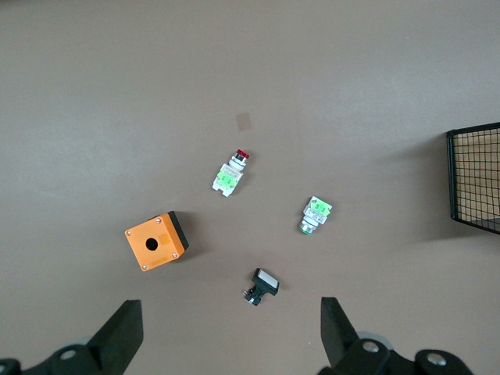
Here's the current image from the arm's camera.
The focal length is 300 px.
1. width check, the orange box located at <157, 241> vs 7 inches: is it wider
no
